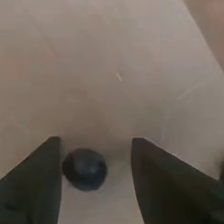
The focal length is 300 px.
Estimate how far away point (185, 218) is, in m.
0.065
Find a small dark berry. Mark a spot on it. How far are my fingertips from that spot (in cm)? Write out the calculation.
Where the fingertips would meet: pixel (102, 157), depth ≈ 10.9 cm
Small dark berry: pixel (83, 168), depth ≈ 10.7 cm
Forward = object depth - fingertip depth = 10.7 - 10.9 = -0.2 cm
Right of the fingertips ≈ -0.7 cm
Down from the fingertips ≈ 0.4 cm
Distance = sqrt(forward^2 + right^2 + down^2) = sqrt((-0.2)^2 + (-0.7)^2 + 0.4^2) = 0.8 cm
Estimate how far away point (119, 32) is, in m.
0.104
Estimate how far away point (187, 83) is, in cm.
10.7
